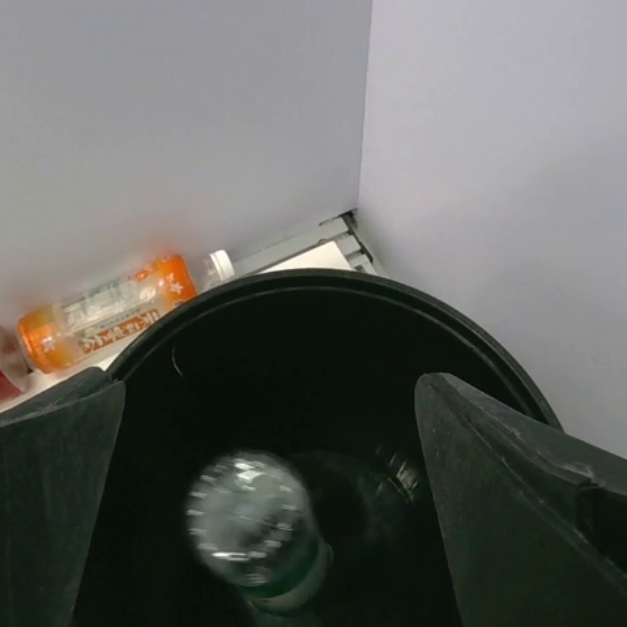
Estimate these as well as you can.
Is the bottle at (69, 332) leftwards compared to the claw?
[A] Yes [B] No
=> A
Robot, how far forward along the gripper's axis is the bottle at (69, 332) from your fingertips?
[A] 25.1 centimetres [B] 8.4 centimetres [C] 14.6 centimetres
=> A
